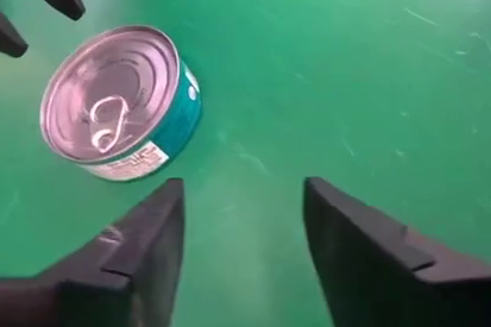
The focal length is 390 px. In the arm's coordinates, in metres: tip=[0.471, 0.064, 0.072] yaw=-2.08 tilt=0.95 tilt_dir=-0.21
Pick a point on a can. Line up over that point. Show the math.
Can: at (117, 99)
Spot straight below the gripper: (304, 254)
Error right in the picture: about -0.081 m
Error up in the picture: about 0.077 m
Picture right, in the arm's axes = (cos(yaw), sin(yaw)) = (cos(-2.08), sin(-2.08)) = (-0.487, -0.873)
Picture up, in the arm's axes = (-sin(yaw), cos(yaw)) = (0.873, -0.487)
Move = error right * picture right + error up * picture up = -0.081 * (-0.487, -0.873) + 0.077 * (0.873, -0.487) = (0.107, 0.033) m
New position = tip + move = (0.471, 0.064) + (0.107, 0.033) = (0.578, 0.097) m
Length of the move = sqrt(0.107^2 + 0.033^2) = 0.112 m
Lined up before moving (within 0.02 m)? 0.112 >= 0.02, so no
